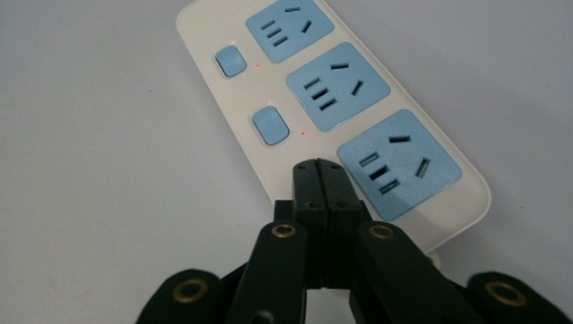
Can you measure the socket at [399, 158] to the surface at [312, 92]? 1.8 inches.
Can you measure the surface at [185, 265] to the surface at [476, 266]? 5.0 inches.
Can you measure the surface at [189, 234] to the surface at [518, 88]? 6.8 inches.
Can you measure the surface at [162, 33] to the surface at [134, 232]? 5.2 inches.
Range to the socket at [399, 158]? 4.3 inches.
